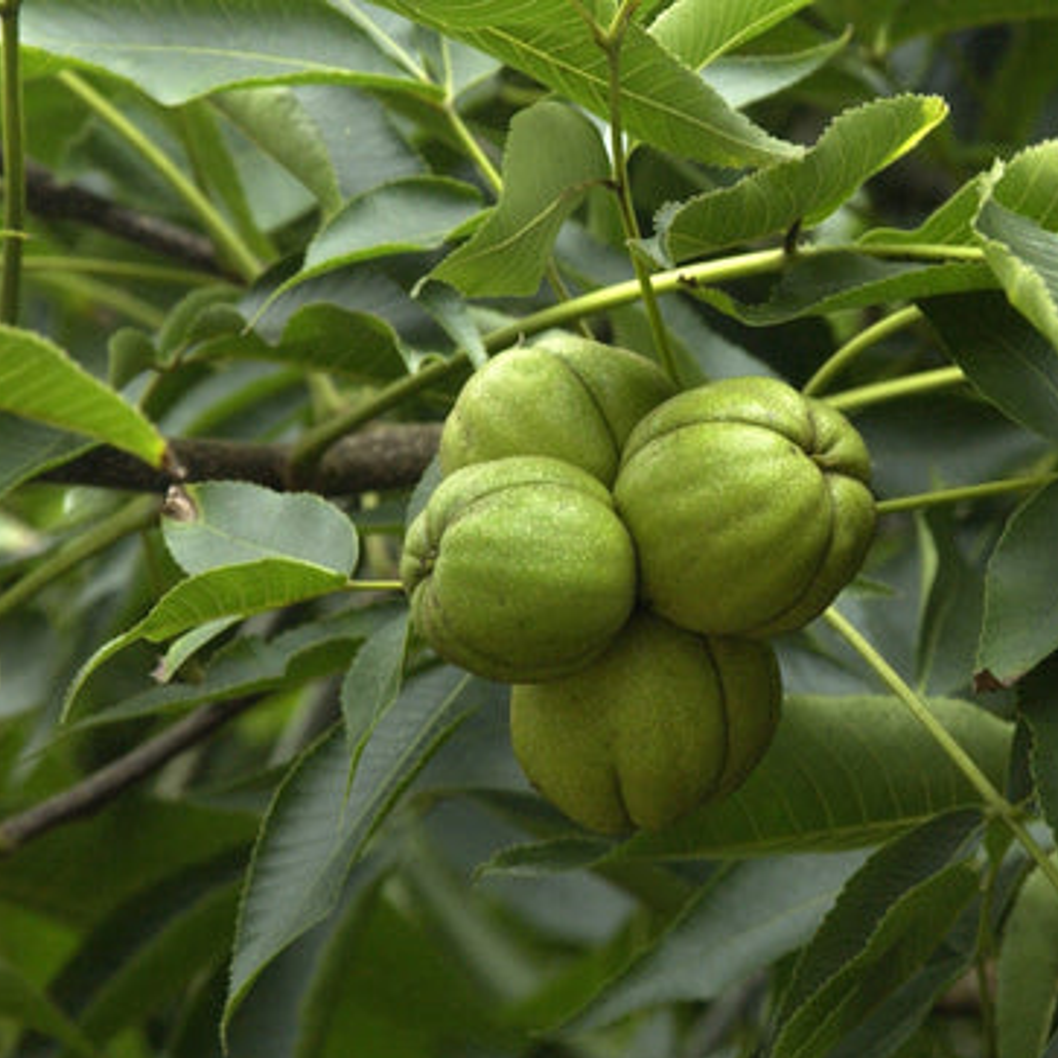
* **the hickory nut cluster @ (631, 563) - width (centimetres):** 6.9
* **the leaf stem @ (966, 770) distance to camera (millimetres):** 487
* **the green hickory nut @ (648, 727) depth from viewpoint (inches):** 17.1
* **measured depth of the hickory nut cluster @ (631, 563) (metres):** 0.431
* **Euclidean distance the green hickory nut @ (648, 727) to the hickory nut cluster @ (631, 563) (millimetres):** 24
